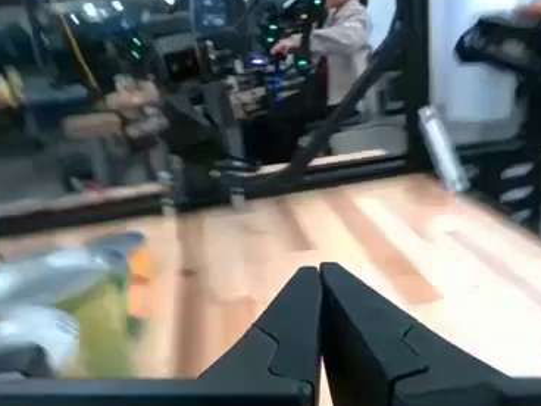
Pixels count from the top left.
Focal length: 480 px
1. How far ahead of the fingertips, along the gripper's axis, is the can at x=66, y=278 (centimetres)? Format: JSON
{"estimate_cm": 12.2}
2. Side of the can at x=66, y=278 with respect to the end effector: left or right? Format: JSON
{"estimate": "left"}
